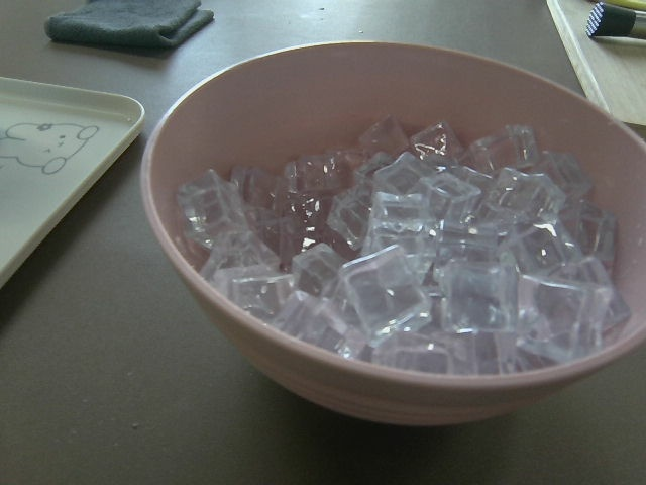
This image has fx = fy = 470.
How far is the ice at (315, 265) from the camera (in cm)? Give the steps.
Actual size ≈ 2.0 cm
Endpoints: (296, 286), (331, 249)
Size in the image = √((331 - 296)² + (286 - 249)²) = 51 px
Depth = focal length · actual size / size in the image = 470 · 2.0 / 51 = 18.4 cm
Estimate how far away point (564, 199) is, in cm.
20.7
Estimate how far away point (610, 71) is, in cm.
43.3
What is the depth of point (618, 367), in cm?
23.2
